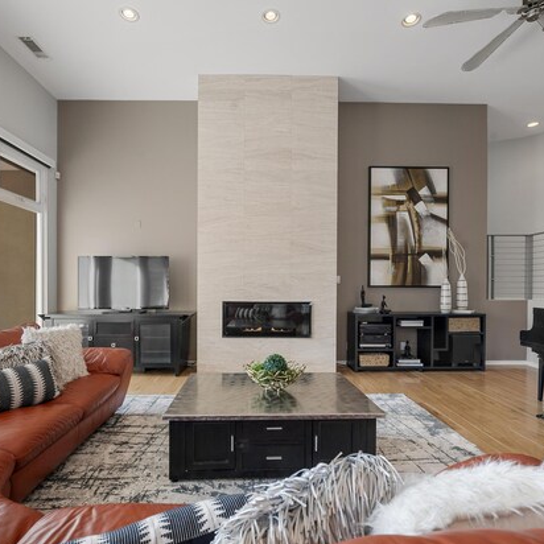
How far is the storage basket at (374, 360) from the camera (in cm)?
485.9
